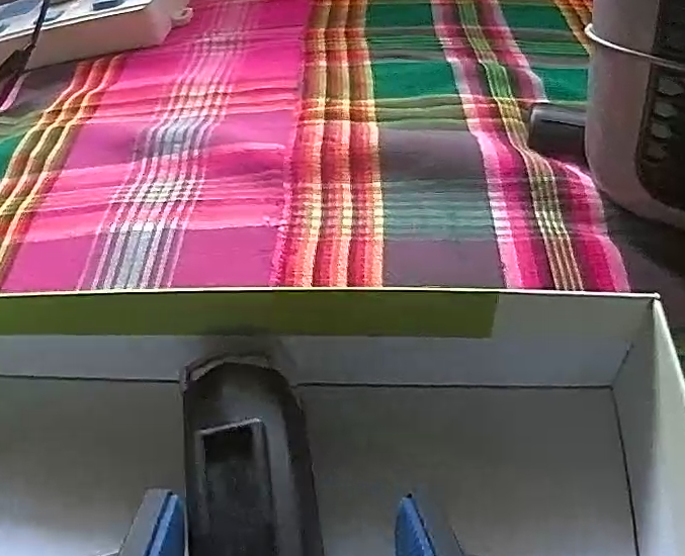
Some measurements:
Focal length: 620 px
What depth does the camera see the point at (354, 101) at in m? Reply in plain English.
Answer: The depth is 0.255 metres.
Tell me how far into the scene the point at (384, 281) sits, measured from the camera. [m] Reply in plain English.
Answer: Around 0.182 metres.
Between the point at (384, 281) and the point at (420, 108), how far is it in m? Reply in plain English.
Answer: About 0.099 metres.
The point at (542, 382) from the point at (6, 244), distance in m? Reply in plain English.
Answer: Looks like 0.188 metres.
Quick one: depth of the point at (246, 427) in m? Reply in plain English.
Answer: Looks like 0.124 metres.
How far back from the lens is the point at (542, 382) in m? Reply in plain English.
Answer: Its depth is about 0.147 metres.
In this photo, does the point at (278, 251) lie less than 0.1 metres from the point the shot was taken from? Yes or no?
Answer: No
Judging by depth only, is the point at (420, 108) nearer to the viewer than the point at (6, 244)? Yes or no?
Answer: No
